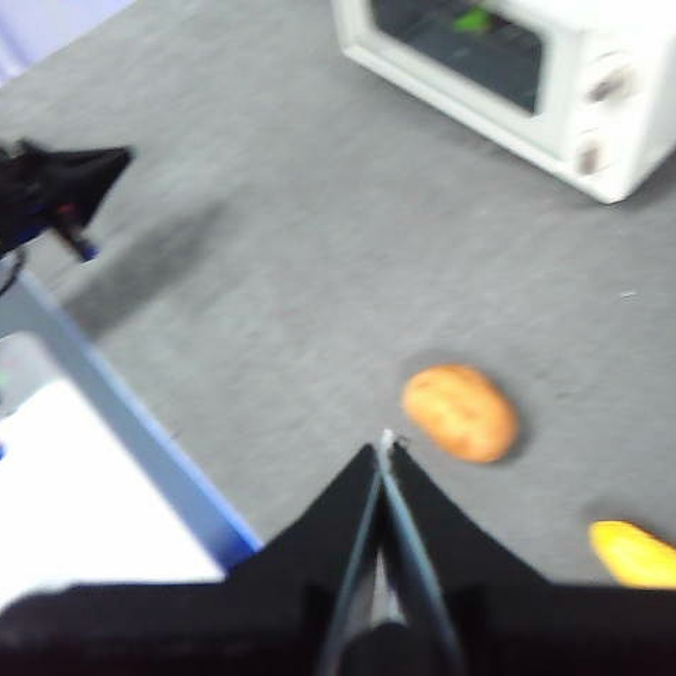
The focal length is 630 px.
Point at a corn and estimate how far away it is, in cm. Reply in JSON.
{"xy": [654, 561], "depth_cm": 42.5}
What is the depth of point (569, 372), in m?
0.536
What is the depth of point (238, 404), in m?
0.554
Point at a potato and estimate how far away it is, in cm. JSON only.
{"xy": [458, 413], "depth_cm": 47.0}
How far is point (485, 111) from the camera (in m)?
0.624
